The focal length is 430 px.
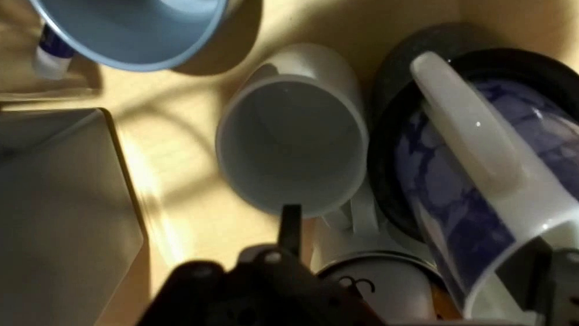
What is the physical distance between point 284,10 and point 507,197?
0.177 m

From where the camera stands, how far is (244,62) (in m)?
0.279

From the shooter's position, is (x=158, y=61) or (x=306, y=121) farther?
(x=306, y=121)

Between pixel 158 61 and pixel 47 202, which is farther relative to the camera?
pixel 47 202

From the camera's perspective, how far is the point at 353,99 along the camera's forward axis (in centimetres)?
21.0

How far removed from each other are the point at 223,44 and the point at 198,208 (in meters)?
0.129

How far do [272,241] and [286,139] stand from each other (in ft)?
0.329

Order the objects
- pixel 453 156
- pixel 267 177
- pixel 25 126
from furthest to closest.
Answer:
1. pixel 25 126
2. pixel 267 177
3. pixel 453 156

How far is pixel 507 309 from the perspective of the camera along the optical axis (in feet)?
0.509

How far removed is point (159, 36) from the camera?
0.748ft

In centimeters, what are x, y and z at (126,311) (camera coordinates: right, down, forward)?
(-15.0, 13.7, 39.9)

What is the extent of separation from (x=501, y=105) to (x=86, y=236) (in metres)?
0.239

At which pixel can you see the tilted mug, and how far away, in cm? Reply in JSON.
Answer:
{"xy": [512, 183], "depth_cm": 13.7}

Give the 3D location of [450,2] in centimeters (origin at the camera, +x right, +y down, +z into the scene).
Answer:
(9.4, -9.4, 24.8)

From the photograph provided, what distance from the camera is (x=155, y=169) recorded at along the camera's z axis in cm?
32.4

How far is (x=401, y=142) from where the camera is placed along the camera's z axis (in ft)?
0.668

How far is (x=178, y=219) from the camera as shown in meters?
0.343

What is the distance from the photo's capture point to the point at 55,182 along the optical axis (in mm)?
244
